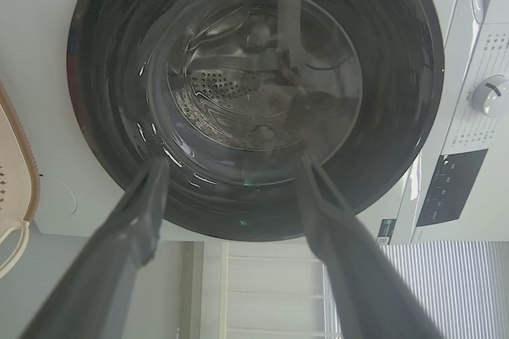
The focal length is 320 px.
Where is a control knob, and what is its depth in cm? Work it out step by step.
Location: (492, 96)
Edge pixels: (484, 115), (501, 75)
Size in pixels = √((501 − 484)² + (115 − 75)²) = 43 px
Actual size ≈ 5.7 cm
Depth = focal length × actual size ÷ size in pixels = 320 × 5.7 ÷ 43 = 42.4 cm
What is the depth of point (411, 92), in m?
0.40
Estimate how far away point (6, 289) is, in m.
0.60
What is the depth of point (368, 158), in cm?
46.5
